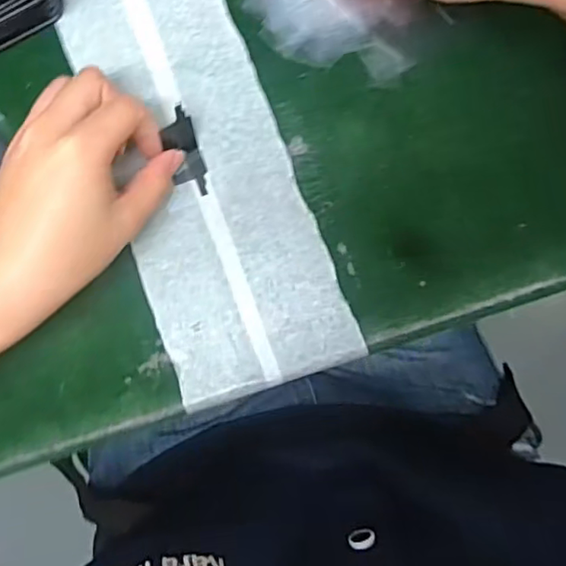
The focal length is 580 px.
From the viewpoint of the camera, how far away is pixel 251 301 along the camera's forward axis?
30.1 centimetres

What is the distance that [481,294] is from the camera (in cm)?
31.2

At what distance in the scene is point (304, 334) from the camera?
30.5cm

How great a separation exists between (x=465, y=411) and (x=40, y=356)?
0.330 metres

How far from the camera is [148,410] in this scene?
30.1cm

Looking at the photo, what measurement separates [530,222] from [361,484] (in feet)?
0.500

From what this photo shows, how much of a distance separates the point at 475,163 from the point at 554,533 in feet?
0.503

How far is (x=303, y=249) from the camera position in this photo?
0.302 meters

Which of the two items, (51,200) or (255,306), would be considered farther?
(255,306)

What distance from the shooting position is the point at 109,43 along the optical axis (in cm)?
28.2

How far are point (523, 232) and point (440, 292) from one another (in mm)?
48

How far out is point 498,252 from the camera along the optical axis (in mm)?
310

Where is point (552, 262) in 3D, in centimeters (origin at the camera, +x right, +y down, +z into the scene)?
(11.9, -1.5, 31.3)

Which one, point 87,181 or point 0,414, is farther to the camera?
point 0,414

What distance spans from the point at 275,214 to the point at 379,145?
62 mm

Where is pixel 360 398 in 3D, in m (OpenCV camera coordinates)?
(0.049, 0.080, 0.490)

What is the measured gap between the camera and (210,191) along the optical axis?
0.295 m

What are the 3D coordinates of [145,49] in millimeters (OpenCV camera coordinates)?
(-72, -124, 283)

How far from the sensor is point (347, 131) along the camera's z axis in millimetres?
299

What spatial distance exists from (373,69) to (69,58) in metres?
0.158
